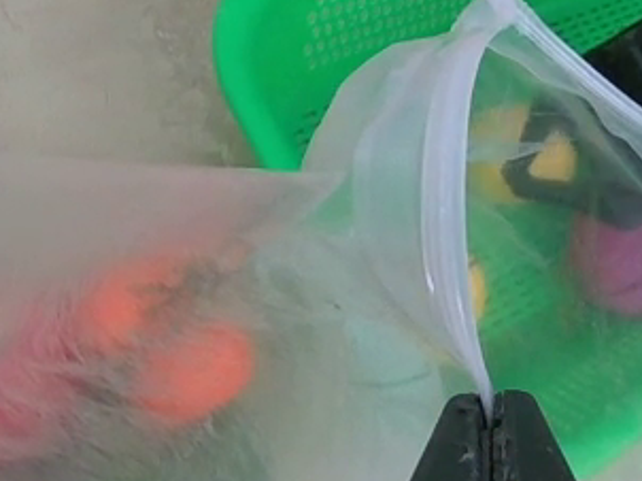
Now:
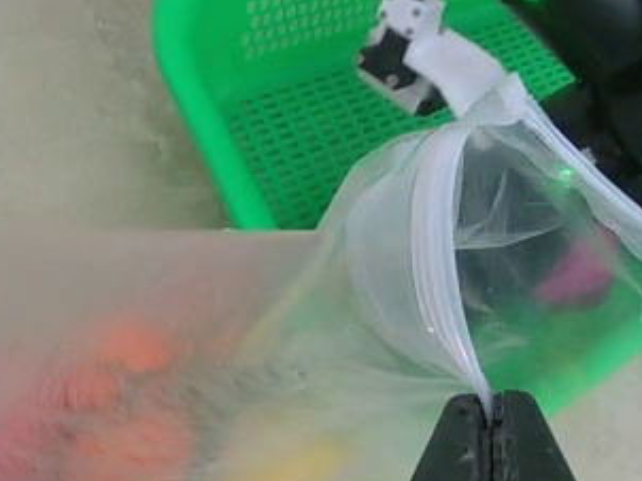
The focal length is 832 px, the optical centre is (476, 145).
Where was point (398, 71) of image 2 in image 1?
moved
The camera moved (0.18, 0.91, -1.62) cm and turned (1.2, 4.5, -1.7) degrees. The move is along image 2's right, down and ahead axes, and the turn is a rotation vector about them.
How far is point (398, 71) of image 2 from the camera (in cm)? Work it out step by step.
In image 1: it moved, so can't triangulate
Estimated depth: about 35.3 cm
